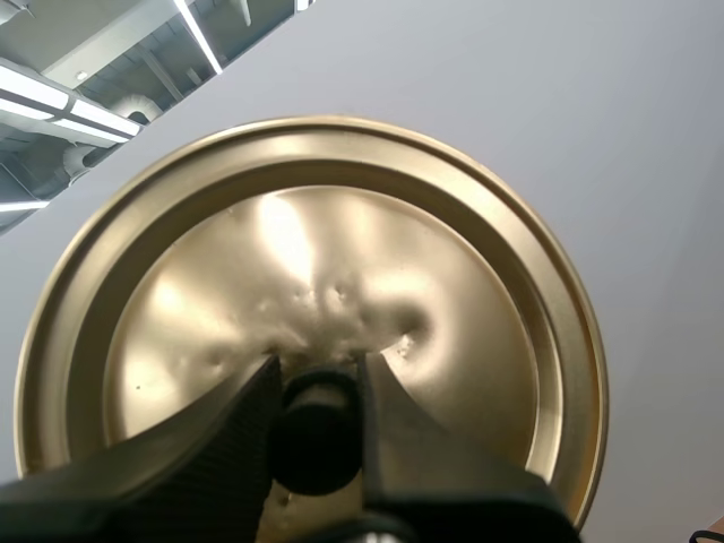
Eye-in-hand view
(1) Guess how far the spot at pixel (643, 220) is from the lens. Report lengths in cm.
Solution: 46.8
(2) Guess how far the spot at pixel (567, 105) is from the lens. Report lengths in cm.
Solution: 43.9
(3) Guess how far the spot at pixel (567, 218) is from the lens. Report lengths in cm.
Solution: 45.5
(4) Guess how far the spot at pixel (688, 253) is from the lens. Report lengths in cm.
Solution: 48.4
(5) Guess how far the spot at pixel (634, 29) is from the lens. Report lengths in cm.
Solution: 43.9
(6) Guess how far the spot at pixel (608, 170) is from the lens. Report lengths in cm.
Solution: 45.2
